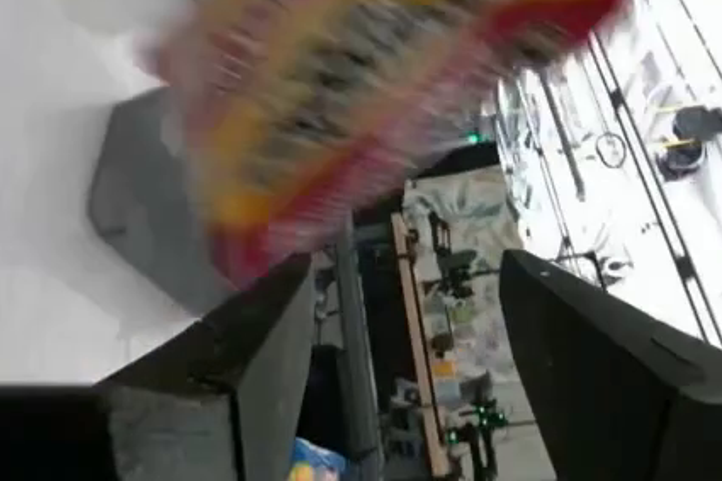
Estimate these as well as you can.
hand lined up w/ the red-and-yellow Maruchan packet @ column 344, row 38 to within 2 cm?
no

